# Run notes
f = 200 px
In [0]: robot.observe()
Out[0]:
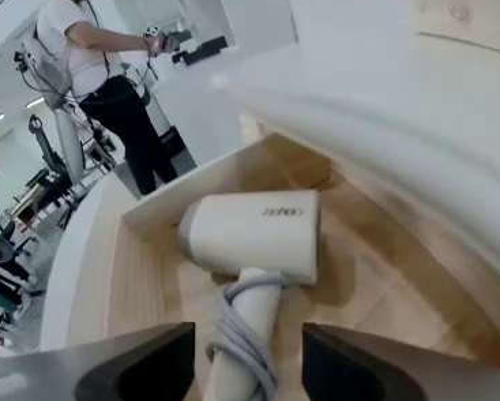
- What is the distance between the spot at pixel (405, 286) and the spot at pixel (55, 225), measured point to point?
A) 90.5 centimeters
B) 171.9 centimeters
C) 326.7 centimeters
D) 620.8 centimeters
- C
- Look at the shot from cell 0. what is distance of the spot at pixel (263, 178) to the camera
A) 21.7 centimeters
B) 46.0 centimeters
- A
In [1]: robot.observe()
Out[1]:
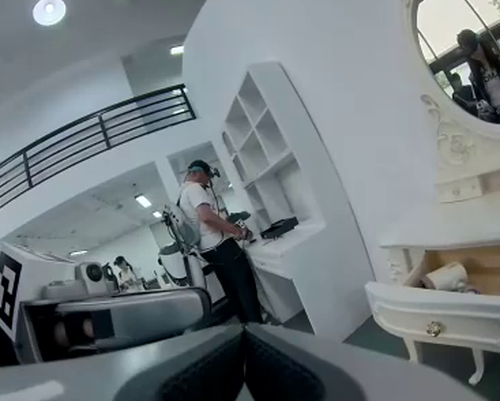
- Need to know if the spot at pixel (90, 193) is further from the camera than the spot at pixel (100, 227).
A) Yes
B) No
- B
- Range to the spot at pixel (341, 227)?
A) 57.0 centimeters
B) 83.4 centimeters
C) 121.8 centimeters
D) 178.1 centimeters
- C
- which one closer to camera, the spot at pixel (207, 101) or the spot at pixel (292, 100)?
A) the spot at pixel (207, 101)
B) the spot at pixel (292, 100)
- B
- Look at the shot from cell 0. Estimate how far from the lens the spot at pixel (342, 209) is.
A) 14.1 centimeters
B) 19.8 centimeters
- B
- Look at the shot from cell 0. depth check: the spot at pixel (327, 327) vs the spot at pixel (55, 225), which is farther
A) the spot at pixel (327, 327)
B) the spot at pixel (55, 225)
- B
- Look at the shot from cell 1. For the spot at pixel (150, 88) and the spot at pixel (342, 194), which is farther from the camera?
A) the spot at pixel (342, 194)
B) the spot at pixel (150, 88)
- B
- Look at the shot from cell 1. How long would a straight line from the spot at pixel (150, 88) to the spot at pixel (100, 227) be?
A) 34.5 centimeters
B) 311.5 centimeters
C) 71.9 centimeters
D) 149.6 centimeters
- B
